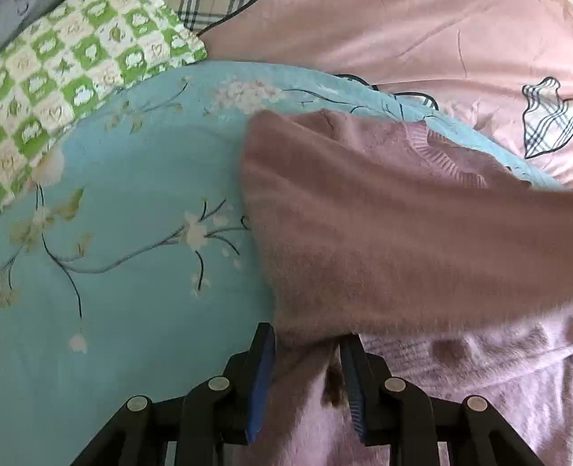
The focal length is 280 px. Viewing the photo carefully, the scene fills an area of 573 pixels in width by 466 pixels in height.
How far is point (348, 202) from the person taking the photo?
0.17 metres

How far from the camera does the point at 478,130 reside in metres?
0.35

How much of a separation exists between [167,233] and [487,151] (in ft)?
1.34

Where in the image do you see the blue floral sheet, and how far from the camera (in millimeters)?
[110, 228], 166 millimeters

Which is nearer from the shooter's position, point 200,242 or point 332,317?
point 332,317

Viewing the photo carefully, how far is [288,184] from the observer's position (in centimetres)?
17.0

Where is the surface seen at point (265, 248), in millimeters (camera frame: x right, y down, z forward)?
(-11, 8, 146)

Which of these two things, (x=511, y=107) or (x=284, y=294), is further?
(x=511, y=107)

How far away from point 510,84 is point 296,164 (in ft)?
1.29

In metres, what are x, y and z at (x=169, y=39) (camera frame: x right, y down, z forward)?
(-0.160, -0.262, 0.279)

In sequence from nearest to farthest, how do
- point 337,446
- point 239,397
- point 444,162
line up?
point 239,397
point 337,446
point 444,162

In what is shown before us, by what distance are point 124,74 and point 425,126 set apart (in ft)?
1.18

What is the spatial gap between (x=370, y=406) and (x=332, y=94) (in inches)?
12.56

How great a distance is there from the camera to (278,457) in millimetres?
86

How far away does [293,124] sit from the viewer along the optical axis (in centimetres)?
20.3

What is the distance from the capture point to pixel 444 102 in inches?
13.29

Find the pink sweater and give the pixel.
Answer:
(425, 237)

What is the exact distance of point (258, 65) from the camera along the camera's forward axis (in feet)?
1.04

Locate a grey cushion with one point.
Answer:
[2, 17]

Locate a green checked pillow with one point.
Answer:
(61, 80)

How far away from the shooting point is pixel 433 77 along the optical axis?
0.985 feet
